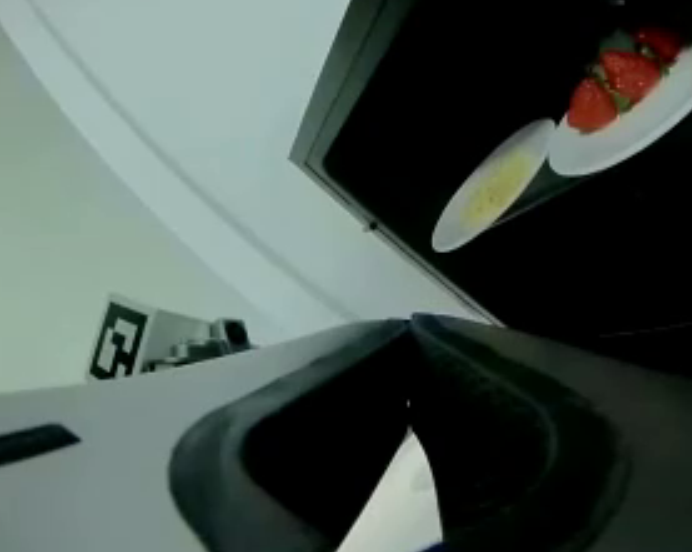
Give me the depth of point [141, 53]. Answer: 71.8 cm
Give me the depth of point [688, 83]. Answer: 11.8 cm
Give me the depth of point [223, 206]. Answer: 78.8 cm
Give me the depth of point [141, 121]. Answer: 75.9 cm
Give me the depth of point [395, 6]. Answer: 15.7 cm
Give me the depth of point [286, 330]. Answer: 83.1 cm
